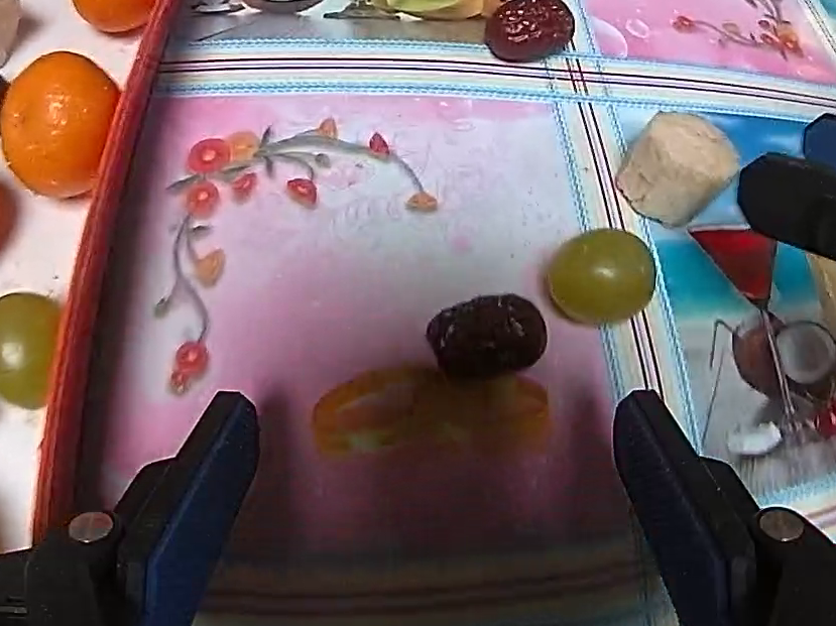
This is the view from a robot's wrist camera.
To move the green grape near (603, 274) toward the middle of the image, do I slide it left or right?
Left.
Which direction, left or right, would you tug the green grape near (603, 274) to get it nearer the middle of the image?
Left.
